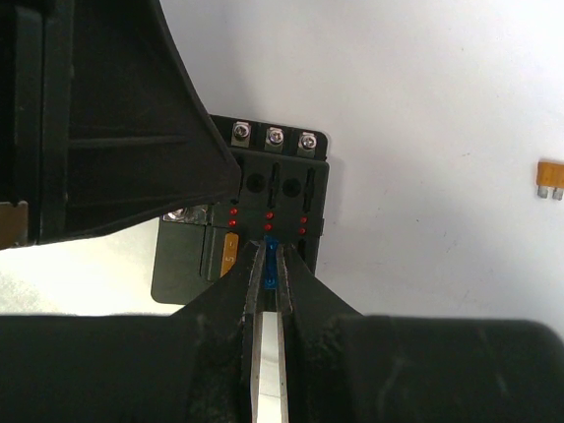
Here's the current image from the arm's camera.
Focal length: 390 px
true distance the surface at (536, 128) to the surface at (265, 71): 6 inches.
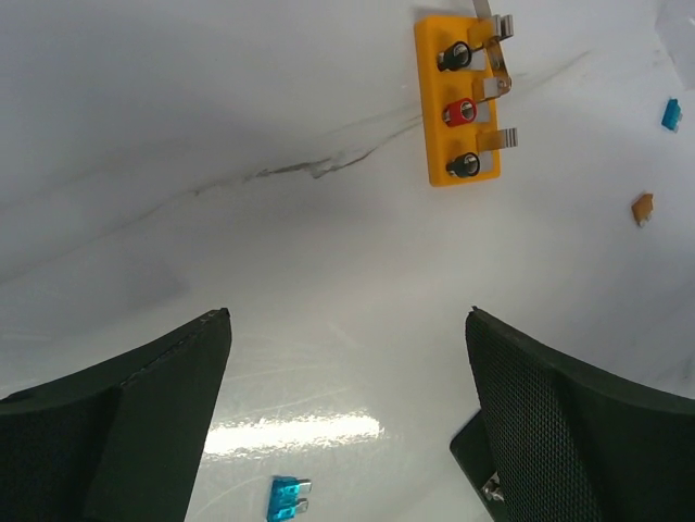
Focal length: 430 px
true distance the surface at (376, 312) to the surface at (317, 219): 2 inches.
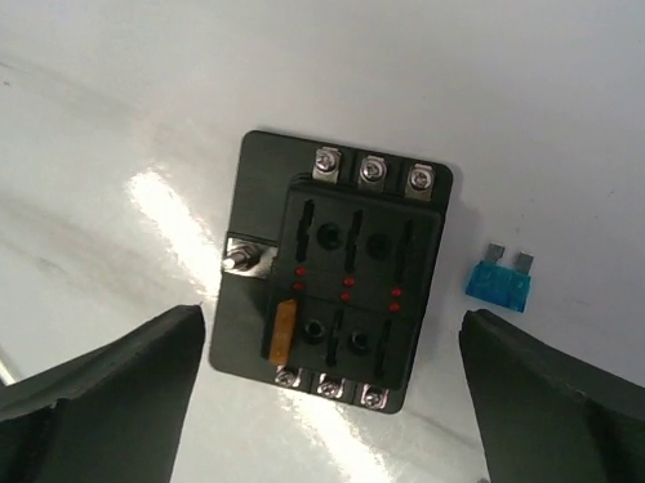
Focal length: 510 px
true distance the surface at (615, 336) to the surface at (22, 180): 9 inches.
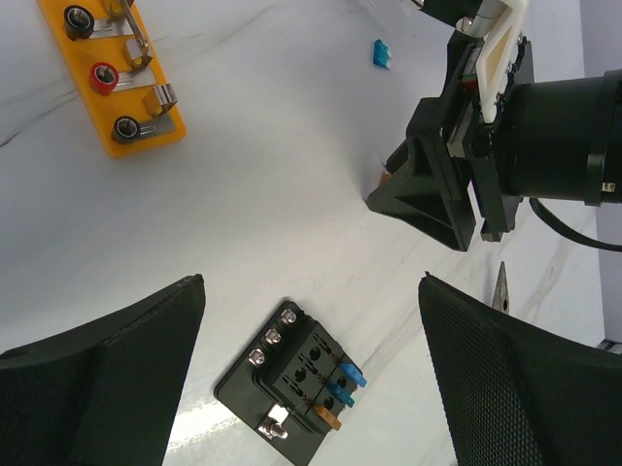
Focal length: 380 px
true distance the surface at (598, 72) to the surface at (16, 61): 27 inches.
